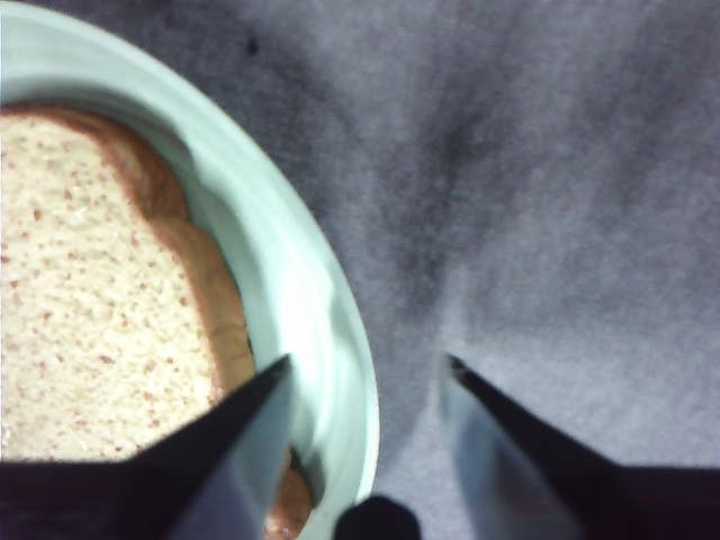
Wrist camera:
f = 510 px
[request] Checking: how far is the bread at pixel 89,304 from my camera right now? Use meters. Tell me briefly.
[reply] From where the picture was taken, the bread at pixel 89,304 is about 0.147 m away.
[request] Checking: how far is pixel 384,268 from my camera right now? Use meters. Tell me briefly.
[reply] From where the picture was taken, pixel 384,268 is about 0.145 m away.
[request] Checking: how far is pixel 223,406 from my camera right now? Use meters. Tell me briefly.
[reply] From where the picture was taken, pixel 223,406 is about 0.098 m away.
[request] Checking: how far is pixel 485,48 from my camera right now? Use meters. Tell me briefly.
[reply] From where the picture was taken, pixel 485,48 is about 0.119 m away.
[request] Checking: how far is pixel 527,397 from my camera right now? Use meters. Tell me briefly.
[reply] From where the picture was taken, pixel 527,397 is about 0.149 m away.
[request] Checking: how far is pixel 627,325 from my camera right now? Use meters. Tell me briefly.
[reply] From where the picture was taken, pixel 627,325 is about 0.134 m away.
